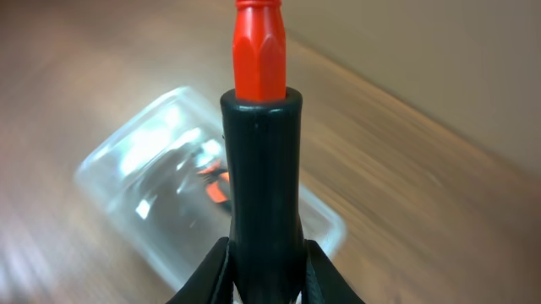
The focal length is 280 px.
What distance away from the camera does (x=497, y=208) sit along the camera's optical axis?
44.2 cm

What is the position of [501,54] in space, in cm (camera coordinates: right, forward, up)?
(31.0, 36.0, 12.8)

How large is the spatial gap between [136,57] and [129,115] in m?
0.14

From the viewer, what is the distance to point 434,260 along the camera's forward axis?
16.04 inches

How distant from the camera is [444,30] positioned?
1.277ft

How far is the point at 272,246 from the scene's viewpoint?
7.5 centimetres

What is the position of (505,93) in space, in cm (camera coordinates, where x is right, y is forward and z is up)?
(34.1, 38.9, 8.3)

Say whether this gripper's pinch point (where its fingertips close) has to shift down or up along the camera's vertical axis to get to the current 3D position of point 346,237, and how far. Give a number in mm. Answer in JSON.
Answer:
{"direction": "down", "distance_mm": 98}

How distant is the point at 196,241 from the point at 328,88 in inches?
14.28

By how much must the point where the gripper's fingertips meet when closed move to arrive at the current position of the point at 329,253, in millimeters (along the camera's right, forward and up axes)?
(92, 313, -118)

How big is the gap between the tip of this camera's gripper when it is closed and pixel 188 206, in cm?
36.3

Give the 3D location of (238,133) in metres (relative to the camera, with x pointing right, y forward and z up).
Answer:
(-0.007, 0.065, 0.004)

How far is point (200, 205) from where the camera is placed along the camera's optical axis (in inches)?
17.04

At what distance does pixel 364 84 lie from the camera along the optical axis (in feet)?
1.76

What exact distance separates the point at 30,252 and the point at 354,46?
2.081 ft

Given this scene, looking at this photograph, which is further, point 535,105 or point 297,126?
point 535,105

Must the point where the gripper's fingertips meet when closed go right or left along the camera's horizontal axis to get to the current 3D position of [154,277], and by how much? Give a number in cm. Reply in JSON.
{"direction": "left", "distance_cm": 16.2}

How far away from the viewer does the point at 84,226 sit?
16.34 inches

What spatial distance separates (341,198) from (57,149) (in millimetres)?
488

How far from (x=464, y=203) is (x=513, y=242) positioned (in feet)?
0.28

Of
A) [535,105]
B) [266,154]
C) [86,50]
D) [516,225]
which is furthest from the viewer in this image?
[86,50]

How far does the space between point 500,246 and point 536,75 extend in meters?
0.25

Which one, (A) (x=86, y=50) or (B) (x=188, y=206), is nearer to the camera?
(B) (x=188, y=206)

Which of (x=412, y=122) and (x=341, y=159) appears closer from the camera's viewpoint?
(x=341, y=159)

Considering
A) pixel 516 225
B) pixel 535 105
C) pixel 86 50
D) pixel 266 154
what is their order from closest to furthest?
pixel 266 154, pixel 535 105, pixel 516 225, pixel 86 50

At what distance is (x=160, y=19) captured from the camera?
600 millimetres

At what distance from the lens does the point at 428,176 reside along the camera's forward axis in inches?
18.18
